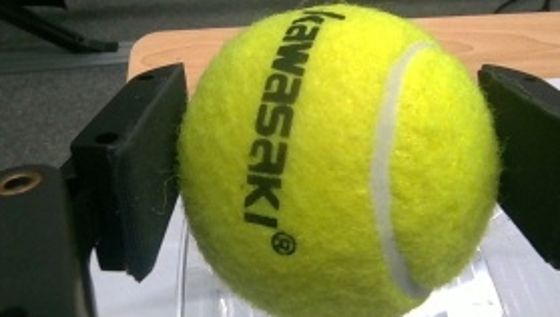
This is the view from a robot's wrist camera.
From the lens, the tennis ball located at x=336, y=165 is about 8 centimetres away.
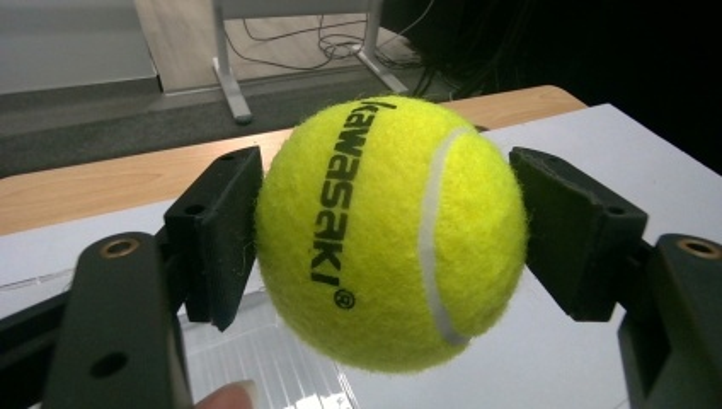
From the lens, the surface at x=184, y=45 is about 193 centimetres away.
